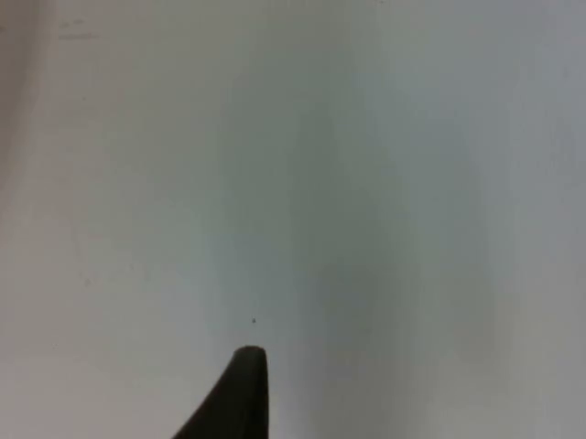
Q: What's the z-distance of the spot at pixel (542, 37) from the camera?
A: 40 centimeters
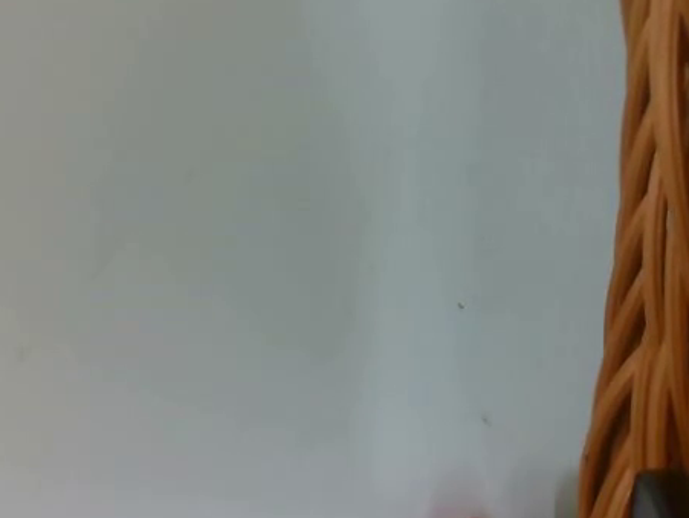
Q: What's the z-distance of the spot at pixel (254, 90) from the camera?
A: 46 centimeters
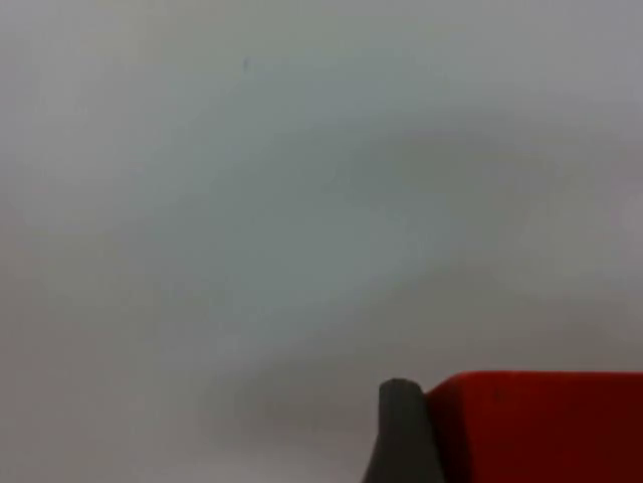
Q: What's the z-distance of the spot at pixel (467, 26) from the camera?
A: 22 centimeters
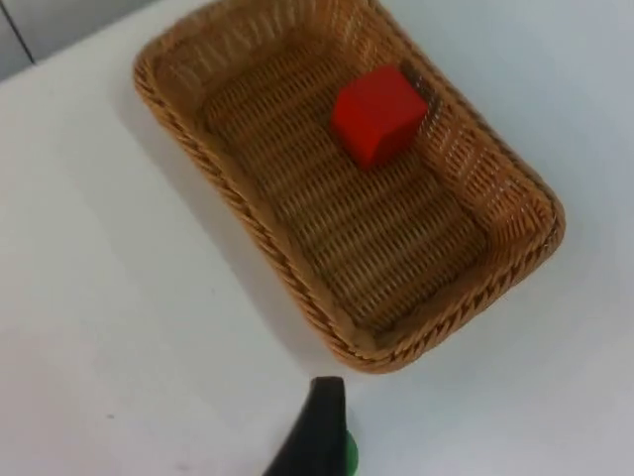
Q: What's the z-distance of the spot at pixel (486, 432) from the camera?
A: 43 centimeters
